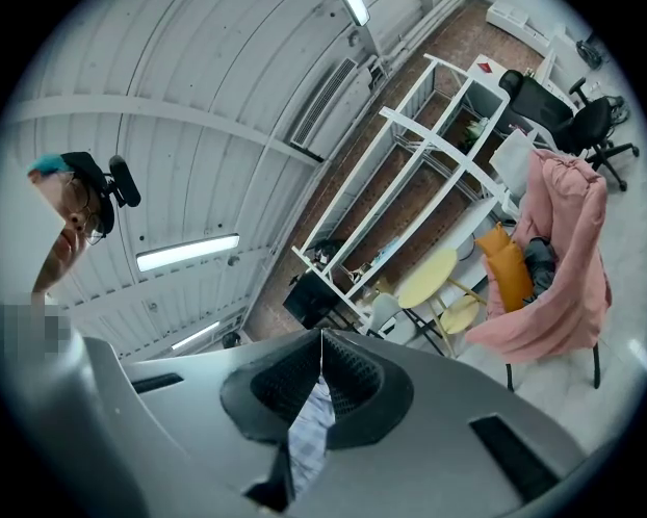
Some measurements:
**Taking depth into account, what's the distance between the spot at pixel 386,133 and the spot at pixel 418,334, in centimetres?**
234 cm.

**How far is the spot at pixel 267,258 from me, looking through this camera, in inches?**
126 in.

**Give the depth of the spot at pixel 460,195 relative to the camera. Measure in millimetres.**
1518 mm.

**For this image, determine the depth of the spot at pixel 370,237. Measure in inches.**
88 in.

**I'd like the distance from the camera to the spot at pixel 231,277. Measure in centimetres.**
303 cm.

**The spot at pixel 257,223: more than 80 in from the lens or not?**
Yes.

